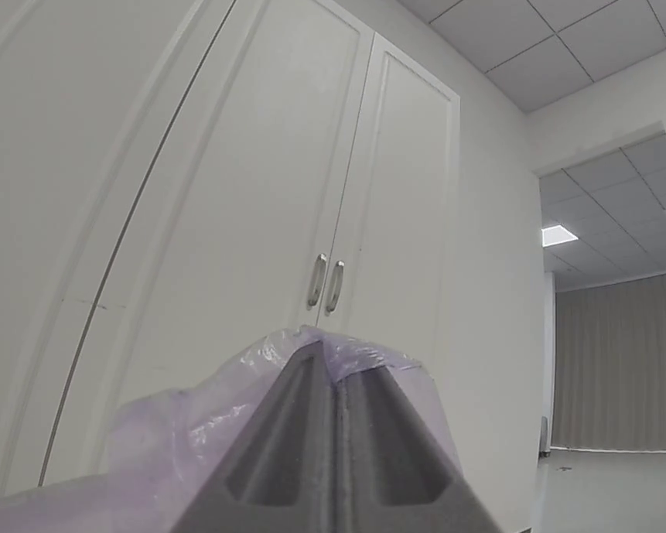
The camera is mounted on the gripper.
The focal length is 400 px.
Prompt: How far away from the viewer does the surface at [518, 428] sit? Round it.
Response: about 218 cm

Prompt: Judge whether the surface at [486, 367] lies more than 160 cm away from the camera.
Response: yep

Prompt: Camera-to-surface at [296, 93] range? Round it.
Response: about 83 cm

